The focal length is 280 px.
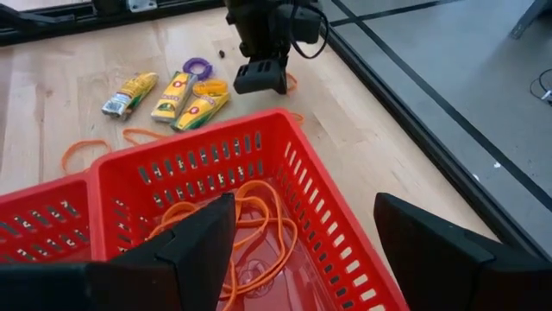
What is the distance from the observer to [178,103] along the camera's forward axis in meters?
0.41

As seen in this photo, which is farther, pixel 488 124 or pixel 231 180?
pixel 488 124

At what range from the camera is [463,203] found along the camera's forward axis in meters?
0.36

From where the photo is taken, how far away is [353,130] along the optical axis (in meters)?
0.42

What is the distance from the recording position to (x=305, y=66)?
1.640 ft

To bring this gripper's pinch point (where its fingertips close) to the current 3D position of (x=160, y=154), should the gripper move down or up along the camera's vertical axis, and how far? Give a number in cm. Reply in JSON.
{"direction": "up", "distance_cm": 2.0}

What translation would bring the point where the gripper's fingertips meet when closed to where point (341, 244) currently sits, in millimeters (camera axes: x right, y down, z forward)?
(23, 27, 35)

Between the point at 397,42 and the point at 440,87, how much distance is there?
1.678ft

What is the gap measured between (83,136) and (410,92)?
6.040 feet

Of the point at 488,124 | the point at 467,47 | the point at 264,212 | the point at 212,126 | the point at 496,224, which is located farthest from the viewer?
the point at 467,47

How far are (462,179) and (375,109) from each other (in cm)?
16.1

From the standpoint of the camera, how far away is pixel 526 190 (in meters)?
1.42

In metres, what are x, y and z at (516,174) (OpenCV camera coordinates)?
(1.275, 0.096, 1.468)

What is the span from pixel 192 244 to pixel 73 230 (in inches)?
5.44

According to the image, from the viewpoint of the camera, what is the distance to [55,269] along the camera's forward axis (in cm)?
3.4

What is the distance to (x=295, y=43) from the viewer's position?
1.224 ft

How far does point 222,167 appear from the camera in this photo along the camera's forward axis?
185 millimetres

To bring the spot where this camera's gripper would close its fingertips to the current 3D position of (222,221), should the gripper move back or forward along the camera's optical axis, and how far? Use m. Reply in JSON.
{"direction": "back", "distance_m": 0.022}

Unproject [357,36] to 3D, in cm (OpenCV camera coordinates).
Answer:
(61.2, -91.6, 211.3)

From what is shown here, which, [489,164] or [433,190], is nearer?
[433,190]

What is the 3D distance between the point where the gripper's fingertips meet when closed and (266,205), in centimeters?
8.4

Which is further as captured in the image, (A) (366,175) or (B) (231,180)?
(A) (366,175)

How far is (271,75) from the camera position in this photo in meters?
0.36

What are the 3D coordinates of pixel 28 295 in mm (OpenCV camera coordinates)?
(-32, 18, 36)

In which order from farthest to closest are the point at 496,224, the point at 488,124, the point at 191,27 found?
the point at 488,124
the point at 191,27
the point at 496,224

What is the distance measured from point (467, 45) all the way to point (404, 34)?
0.49m

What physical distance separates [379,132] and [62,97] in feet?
1.62
